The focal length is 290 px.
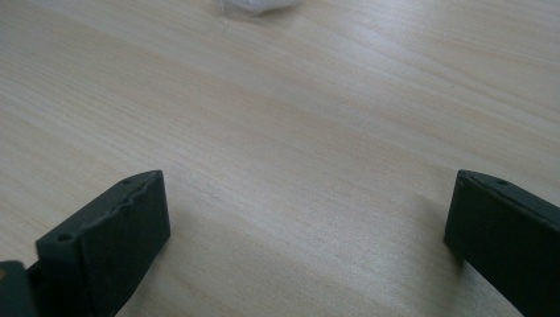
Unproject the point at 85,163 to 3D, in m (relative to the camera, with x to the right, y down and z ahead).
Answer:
(-0.076, 0.002, 0.112)

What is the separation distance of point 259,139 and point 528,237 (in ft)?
0.28

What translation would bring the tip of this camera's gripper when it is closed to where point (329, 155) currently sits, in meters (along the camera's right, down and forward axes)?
(0.011, -0.008, 0.002)

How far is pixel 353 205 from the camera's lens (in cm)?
10.5

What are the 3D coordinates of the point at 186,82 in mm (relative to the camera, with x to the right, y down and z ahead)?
(-42, -34, 130)

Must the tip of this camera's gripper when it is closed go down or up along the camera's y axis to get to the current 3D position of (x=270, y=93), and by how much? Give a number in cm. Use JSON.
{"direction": "up", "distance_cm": 3.5}

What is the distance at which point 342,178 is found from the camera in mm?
110

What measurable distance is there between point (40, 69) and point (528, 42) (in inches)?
9.31

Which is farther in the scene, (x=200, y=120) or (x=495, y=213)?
(x=200, y=120)

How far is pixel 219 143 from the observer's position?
0.12 metres

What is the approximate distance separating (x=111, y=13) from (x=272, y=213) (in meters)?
0.14

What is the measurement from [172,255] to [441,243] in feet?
0.31

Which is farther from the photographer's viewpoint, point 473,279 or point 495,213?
point 473,279

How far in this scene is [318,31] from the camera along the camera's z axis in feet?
0.47

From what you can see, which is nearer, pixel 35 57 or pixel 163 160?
pixel 163 160

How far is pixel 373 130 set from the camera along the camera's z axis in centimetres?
12.0

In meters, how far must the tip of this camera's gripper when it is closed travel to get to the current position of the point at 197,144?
0.04

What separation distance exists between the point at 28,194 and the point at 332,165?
115 millimetres

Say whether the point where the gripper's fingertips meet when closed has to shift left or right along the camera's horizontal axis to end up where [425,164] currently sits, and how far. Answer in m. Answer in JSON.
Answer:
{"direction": "right", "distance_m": 0.049}

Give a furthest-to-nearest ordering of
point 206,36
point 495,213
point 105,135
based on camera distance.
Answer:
point 206,36 → point 105,135 → point 495,213

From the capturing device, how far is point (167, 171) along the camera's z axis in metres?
0.11

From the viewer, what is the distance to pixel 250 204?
0.345 feet

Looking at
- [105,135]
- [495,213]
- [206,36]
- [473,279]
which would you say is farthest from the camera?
[206,36]

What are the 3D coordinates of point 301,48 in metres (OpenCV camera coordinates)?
(0.011, -0.053, 0.139)

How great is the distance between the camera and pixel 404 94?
12.8 cm

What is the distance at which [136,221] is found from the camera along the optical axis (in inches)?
2.69

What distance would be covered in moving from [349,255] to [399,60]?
3.75 inches
